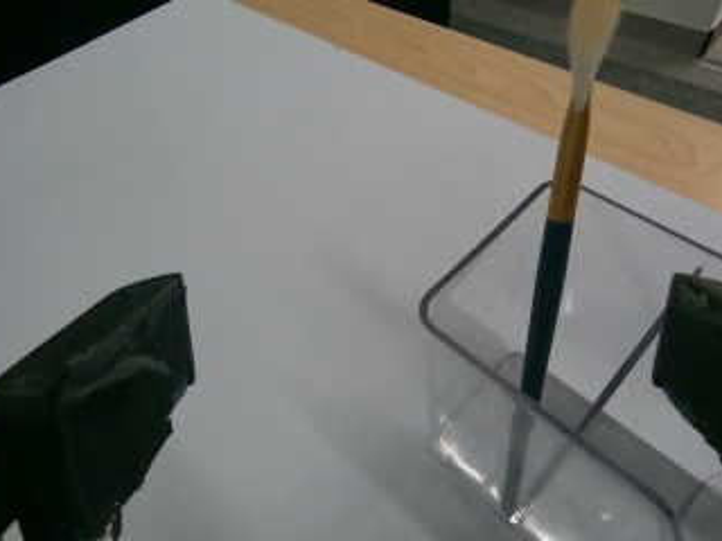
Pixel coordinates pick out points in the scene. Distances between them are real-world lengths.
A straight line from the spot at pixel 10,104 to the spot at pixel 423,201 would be 34 cm long.
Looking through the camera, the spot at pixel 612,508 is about 10 cm away.
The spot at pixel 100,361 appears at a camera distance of 7 cm.
